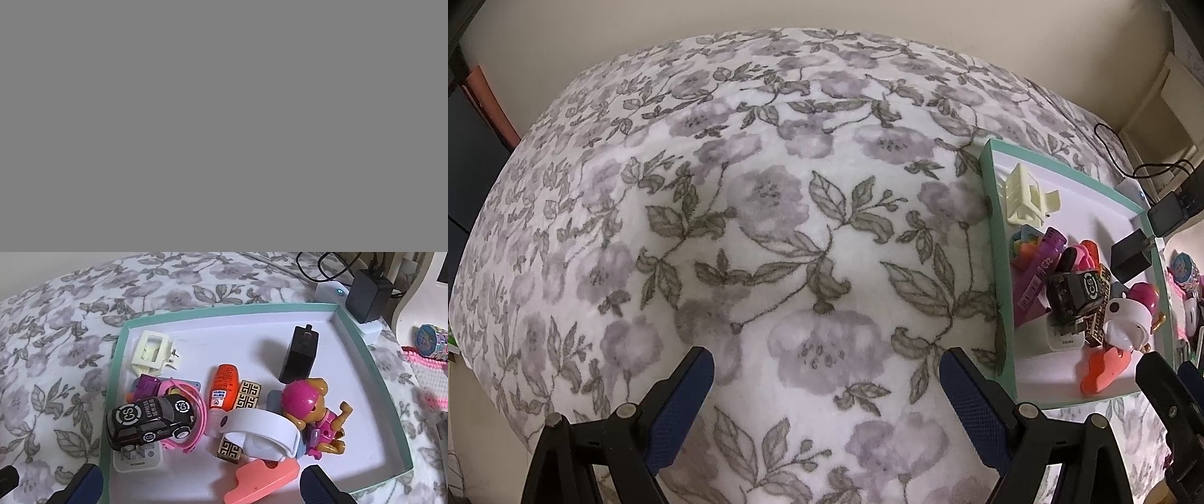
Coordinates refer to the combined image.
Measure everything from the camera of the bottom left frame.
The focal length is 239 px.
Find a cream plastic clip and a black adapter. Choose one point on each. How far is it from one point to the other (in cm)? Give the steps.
Cream plastic clip: pixel (153, 351), depth ≈ 25.9 cm
Black adapter: pixel (299, 355), depth ≈ 20.9 cm
Gap across the image ≈ 14.6 cm
Depth gap = 25.9 - 20.9 = 5.0 cm
Distance = √(gap across the image² + depth gap²) = √(14.6² + 5.0²) = 15.4 cm
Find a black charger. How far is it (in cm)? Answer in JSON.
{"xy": [370, 297], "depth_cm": 21.7}
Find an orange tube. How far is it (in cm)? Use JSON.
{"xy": [225, 384], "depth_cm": 23.1}
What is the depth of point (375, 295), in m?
0.208
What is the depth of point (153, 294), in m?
0.362
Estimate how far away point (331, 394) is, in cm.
23.6
